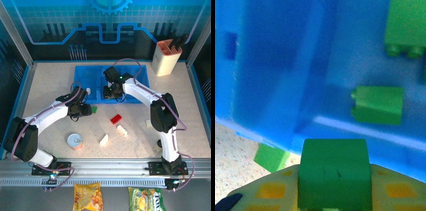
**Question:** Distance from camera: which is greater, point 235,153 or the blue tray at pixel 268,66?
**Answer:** Point 235,153

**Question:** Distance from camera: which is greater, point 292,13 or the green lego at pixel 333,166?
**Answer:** Point 292,13

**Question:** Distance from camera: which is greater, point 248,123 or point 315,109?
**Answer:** Point 315,109

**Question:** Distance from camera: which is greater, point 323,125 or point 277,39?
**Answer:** Point 323,125

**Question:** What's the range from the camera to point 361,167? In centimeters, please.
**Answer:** ~7.5cm

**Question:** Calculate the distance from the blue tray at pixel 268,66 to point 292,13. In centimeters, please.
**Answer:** ~3.4cm

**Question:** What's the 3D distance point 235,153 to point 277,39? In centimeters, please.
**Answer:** ~18.5cm

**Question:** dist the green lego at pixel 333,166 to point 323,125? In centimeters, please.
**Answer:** ~9.4cm

